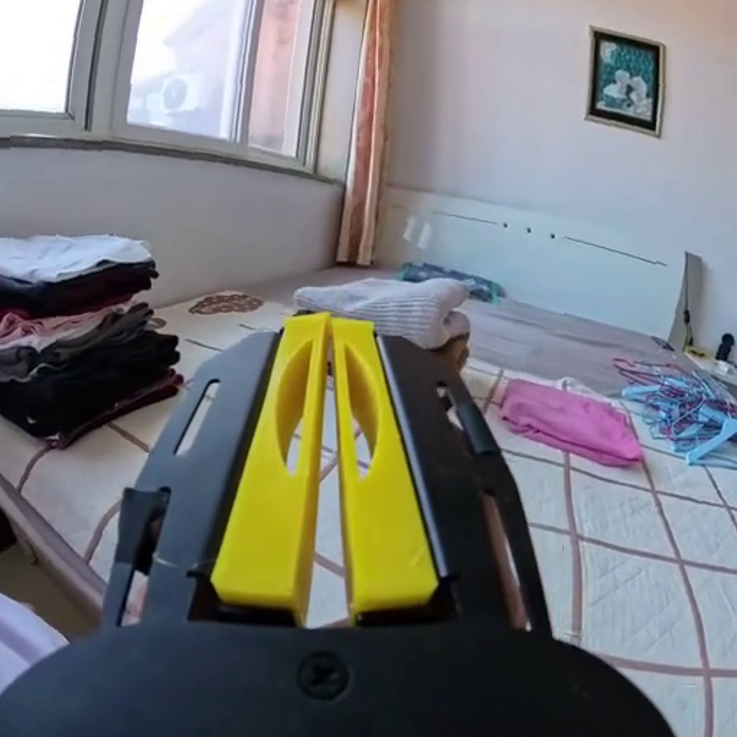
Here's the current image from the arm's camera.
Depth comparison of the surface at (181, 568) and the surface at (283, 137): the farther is the surface at (283, 137).
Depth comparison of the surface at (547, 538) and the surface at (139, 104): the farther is the surface at (139, 104).
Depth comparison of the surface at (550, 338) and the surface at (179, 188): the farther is the surface at (550, 338).
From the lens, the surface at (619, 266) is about 2.17m away.
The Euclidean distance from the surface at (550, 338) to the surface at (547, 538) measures 1.35m.
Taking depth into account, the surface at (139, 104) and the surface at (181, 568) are 1.77m apart.
